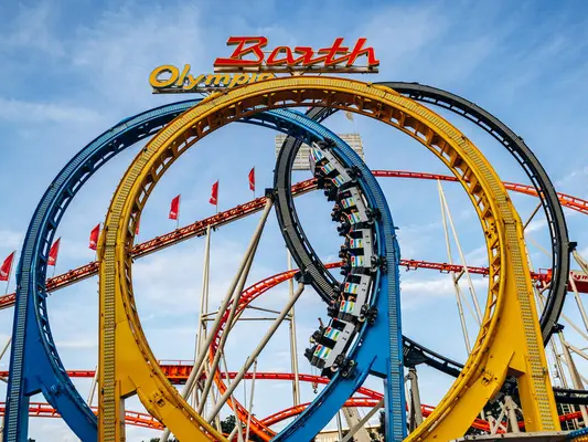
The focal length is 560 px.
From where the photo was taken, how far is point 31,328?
476 inches

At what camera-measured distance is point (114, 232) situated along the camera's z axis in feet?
36.5

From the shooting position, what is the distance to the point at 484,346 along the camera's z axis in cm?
1055

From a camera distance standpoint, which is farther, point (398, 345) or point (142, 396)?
point (398, 345)

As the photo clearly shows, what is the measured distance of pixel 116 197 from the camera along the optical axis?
38.0 feet

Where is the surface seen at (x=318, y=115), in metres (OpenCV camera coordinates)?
(0.73, -3.20, 16.89)

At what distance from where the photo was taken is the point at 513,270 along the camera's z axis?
439 inches

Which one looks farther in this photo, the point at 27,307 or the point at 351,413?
the point at 351,413

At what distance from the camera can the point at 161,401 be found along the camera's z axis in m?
9.98

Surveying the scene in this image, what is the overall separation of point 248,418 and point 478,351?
309 inches

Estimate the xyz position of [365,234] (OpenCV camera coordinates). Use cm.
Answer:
(173, 33, 1347)

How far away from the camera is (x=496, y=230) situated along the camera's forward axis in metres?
11.6

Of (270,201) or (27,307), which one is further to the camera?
(270,201)

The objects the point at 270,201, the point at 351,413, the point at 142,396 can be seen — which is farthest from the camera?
the point at 351,413

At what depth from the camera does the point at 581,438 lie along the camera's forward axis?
7350 millimetres

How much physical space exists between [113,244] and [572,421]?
27.8m

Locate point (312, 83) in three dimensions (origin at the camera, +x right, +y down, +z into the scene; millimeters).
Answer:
(441, -3239, 13137)

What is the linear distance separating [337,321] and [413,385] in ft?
14.6

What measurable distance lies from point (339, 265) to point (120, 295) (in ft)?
41.7

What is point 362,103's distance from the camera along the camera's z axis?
13.3 meters

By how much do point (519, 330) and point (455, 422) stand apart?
2.12 metres

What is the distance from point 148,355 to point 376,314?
506 centimetres

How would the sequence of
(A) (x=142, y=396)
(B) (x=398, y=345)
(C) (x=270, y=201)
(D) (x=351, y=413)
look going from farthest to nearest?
(D) (x=351, y=413) > (C) (x=270, y=201) > (B) (x=398, y=345) > (A) (x=142, y=396)
